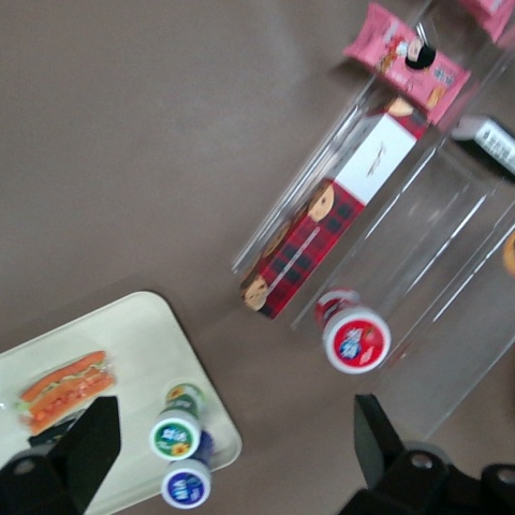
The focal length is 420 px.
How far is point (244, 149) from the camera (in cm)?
48.3
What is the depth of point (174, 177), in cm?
48.8
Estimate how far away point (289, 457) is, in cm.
56.7
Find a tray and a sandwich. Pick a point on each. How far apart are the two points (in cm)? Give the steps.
Tray: pixel (133, 333), depth ≈ 52.4 cm
Sandwich: pixel (67, 388), depth ≈ 47.3 cm
Offset across the image ≈ 8.2 cm
Depth offset = 52.4 − 47.3 = 5.1 cm
Total distance = √(offset across the image² + depth offset²) = √(8.2² + 5.1²) = 9.7 cm
